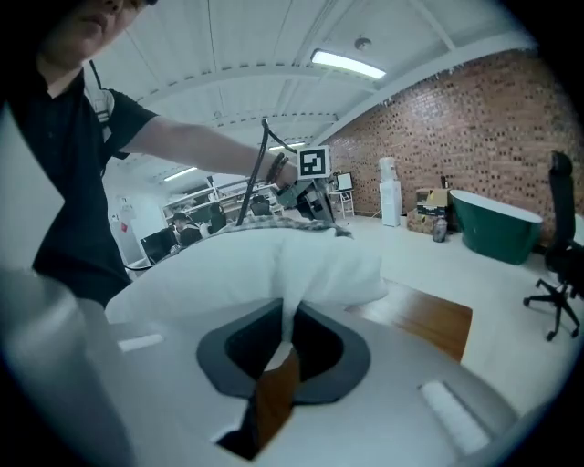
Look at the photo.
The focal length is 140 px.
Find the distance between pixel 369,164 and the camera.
2.80m
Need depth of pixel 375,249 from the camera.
1.86m
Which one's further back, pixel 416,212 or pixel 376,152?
Pixel 376,152
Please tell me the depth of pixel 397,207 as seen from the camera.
2.18m
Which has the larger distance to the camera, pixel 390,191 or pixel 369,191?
Pixel 369,191
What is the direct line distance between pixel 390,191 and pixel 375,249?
1.18m
